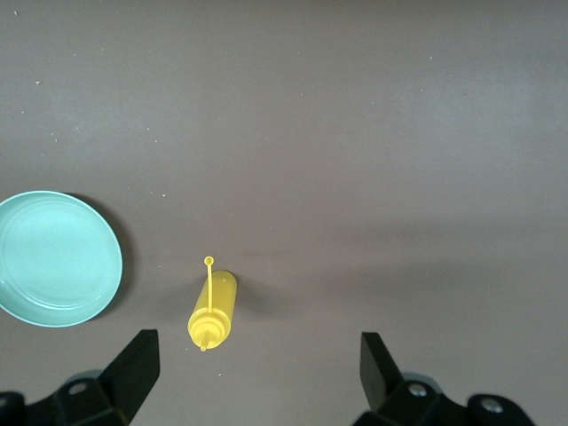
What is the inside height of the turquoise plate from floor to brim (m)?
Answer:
About 0.017 metres
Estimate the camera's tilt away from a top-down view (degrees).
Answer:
About 9°
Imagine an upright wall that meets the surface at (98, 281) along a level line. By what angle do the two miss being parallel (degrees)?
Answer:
About 79°
